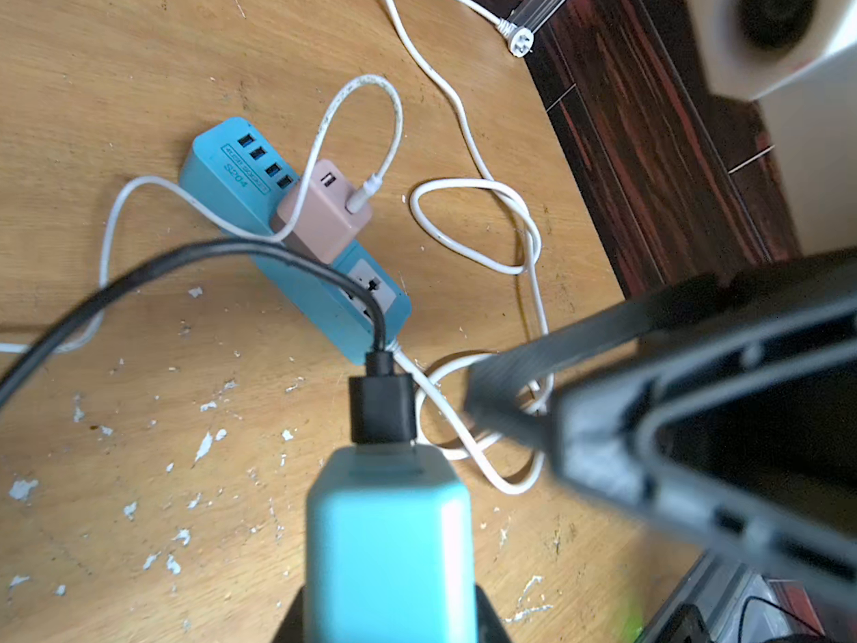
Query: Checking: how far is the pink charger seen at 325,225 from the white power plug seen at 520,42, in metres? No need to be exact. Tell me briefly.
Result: 0.58 m or so.
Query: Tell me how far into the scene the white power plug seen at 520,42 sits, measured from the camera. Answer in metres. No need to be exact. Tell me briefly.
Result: Roughly 0.65 m from the viewpoint.
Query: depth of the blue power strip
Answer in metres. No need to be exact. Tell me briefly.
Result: Approximately 0.26 m.
